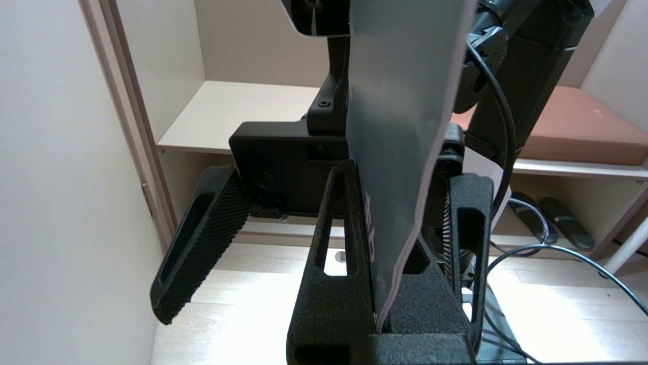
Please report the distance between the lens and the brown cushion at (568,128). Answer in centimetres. Close to 103.3 centimetres.
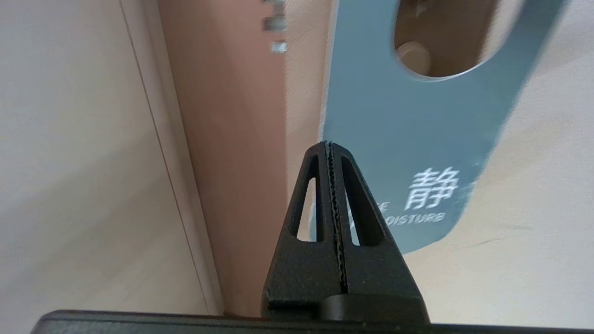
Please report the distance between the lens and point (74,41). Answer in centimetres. Close to 30.4 centimetres.
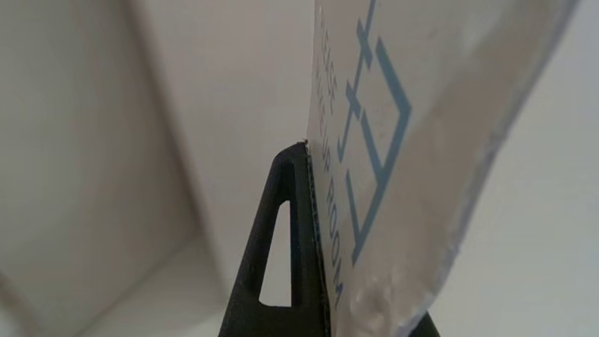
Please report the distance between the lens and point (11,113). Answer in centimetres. Close to 73.4 centimetres.
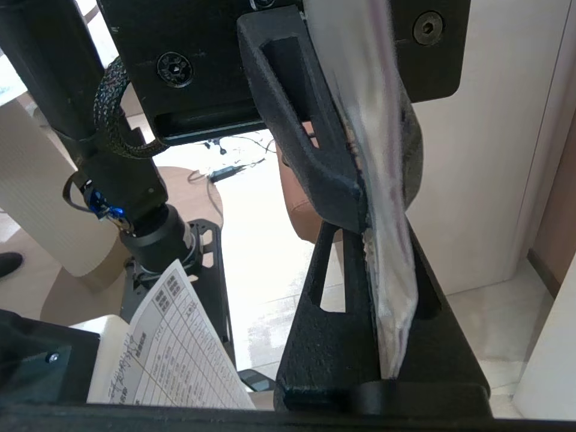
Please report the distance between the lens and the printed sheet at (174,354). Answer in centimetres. Close to 31.8 centimetres.
